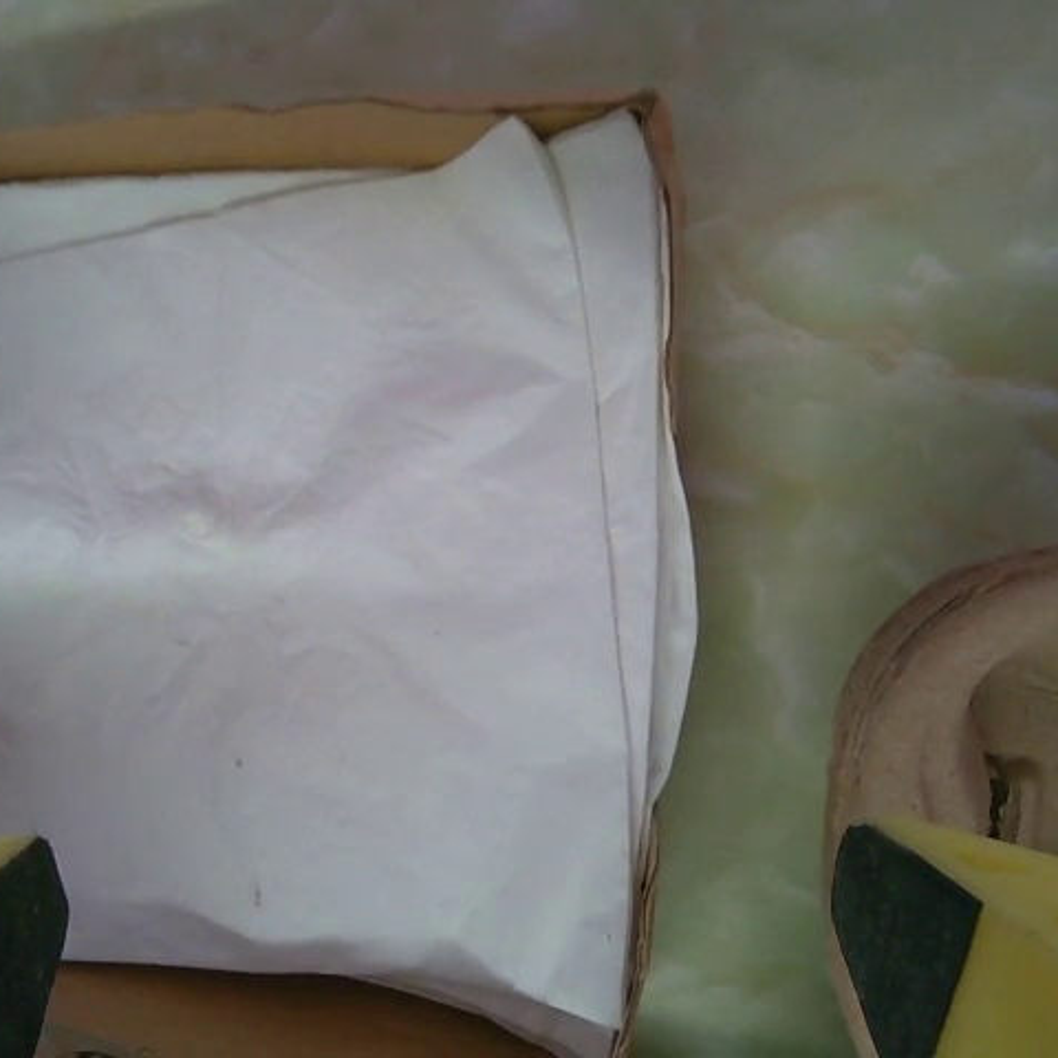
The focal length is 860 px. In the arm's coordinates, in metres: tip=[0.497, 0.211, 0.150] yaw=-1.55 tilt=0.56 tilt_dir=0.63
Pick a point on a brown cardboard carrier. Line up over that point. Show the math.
Brown cardboard carrier: at (168, 1012)
Where the gripper would land: (600, 705)
Gap right in the picture ~ -0.106 m
Gap up in the picture ~ -0.078 m
Picture right, in the arm's axes = (cos(yaw), sin(yaw)) = (cos(-1.55), sin(-1.55)) = (0.021, -1.000)
Picture up, in the arm's axes = (-sin(yaw), cos(yaw)) = (1.000, 0.021)
Move = gap right * picture right + gap up * picture up = -0.106 * (0.021, -1.000) + (-0.078) * (1.000, 0.021) = (-0.080, 0.104) m
New position = tip + move = (0.497, 0.211) + (-0.080, 0.104) = (0.417, 0.315) m
Length of the move = sqrt((-0.080)**2 + 0.104**2) = 0.131 m
Lined up to begin with (within 0.02 m)? 0.131 >= 0.02, so no
